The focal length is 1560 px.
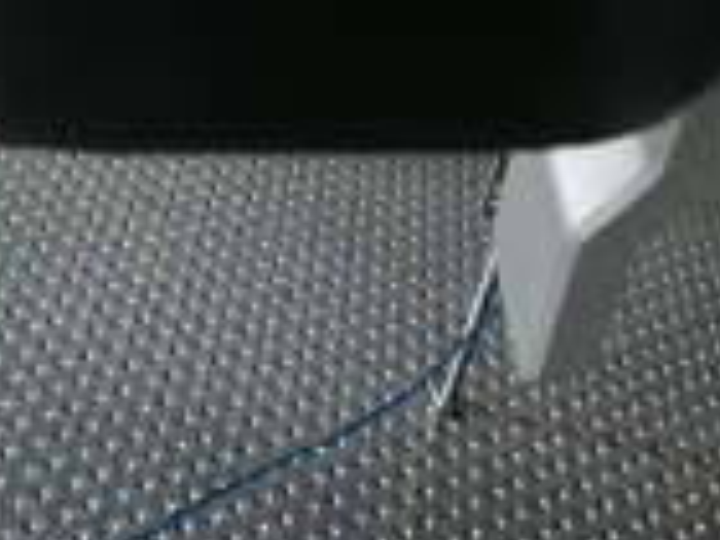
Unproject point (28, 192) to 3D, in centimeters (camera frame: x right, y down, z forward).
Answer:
(-17.5, -4.1, 81.4)

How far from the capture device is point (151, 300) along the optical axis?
2.495 ft

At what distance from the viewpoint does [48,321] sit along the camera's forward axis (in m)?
0.726

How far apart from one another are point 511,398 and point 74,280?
21.8 centimetres

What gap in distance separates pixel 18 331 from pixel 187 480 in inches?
4.69

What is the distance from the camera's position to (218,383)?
0.719 meters

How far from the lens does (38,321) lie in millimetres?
723

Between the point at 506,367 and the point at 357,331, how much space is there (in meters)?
0.074

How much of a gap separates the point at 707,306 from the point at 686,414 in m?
0.109

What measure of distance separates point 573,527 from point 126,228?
0.274m

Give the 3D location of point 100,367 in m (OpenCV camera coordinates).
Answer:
(-0.118, 0.045, 0.706)

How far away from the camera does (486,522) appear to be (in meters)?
0.685

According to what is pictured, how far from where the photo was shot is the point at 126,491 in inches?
25.18

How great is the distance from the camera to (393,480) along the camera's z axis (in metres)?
0.691

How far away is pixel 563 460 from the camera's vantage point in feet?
2.409

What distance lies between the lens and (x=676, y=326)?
0.859m

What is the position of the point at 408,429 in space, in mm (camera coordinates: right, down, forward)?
(22, 73, 725)
